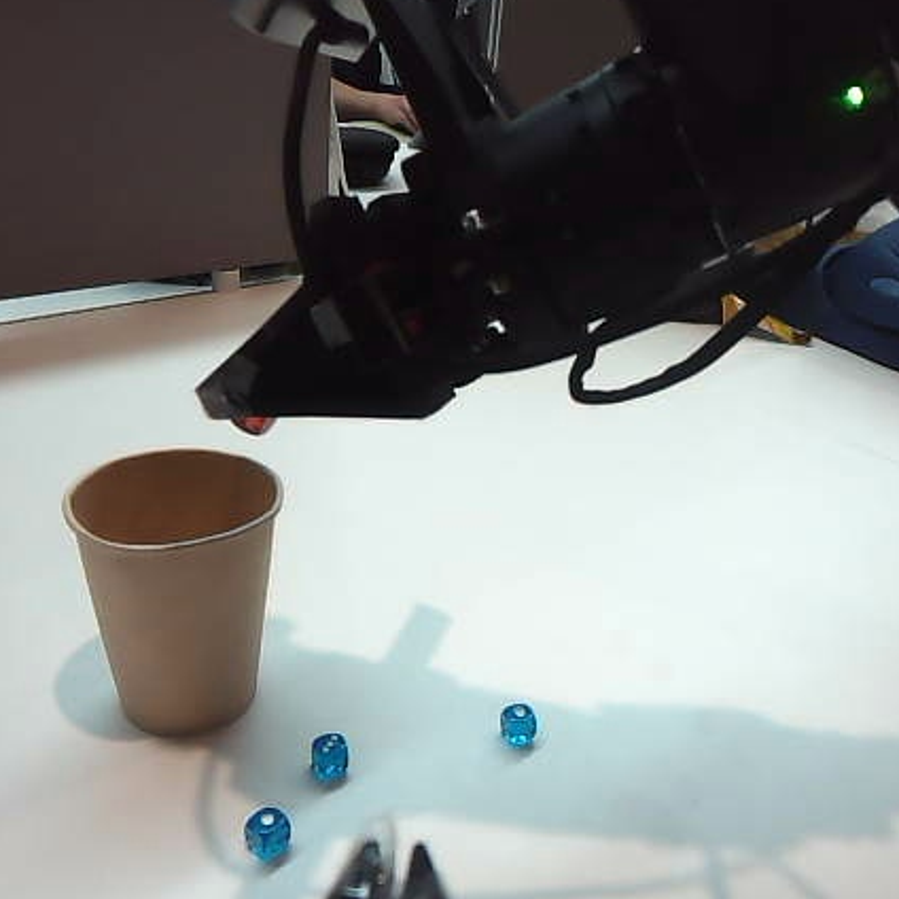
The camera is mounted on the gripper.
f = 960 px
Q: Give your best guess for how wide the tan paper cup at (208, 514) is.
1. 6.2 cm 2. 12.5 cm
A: 1
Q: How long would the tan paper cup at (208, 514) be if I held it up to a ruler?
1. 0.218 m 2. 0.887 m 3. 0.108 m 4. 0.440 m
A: 3
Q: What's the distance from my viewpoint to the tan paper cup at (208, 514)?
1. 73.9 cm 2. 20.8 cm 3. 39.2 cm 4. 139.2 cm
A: 3
